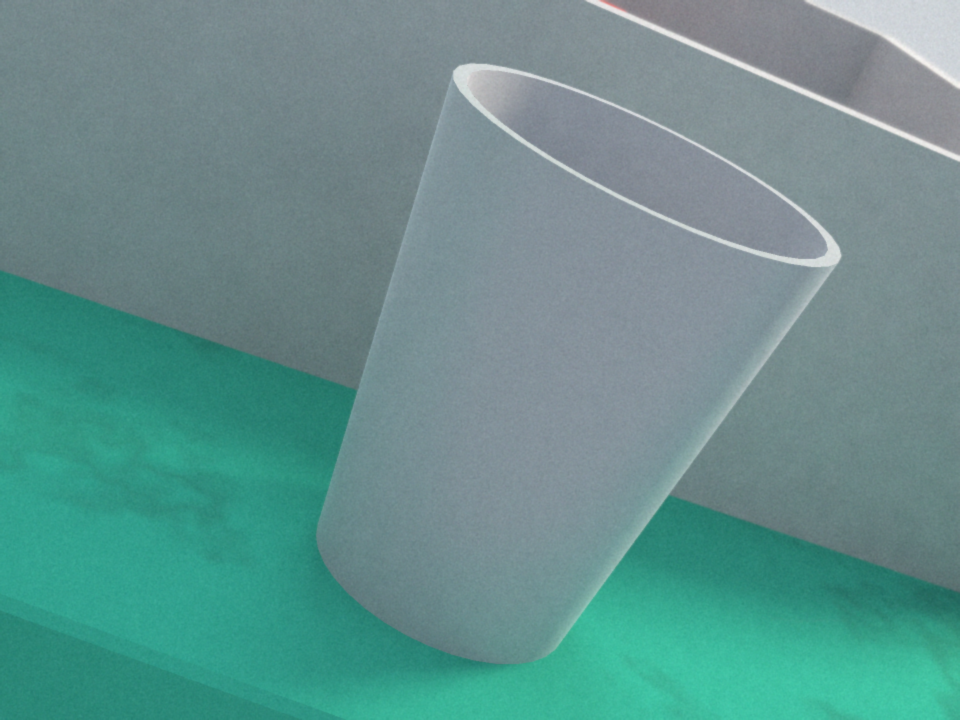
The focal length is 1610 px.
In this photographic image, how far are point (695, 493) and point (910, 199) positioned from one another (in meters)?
0.103

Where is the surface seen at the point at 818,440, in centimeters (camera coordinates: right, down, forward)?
(9.8, 2.3, 46.5)

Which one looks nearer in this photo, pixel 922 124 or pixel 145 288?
pixel 145 288

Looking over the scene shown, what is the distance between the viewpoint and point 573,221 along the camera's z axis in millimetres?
293

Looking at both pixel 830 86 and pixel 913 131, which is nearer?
pixel 913 131

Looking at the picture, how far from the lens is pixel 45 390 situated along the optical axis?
0.365 meters

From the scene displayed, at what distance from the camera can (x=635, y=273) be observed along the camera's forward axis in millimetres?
294

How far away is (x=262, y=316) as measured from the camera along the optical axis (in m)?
0.425

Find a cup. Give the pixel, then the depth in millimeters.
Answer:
(550,359), 304 millimeters

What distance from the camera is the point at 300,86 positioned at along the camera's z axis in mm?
400

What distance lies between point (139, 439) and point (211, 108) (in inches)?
3.51

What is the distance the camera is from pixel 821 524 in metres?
0.478

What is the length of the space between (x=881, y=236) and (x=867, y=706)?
12.7cm

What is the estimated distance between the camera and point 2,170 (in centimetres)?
39.9

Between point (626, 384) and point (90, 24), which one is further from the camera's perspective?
point (90, 24)

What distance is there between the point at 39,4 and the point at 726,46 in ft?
1.305

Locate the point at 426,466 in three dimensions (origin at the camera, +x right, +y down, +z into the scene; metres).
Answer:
(-0.011, 0.021, 0.323)

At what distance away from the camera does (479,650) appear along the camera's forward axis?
1.110 ft
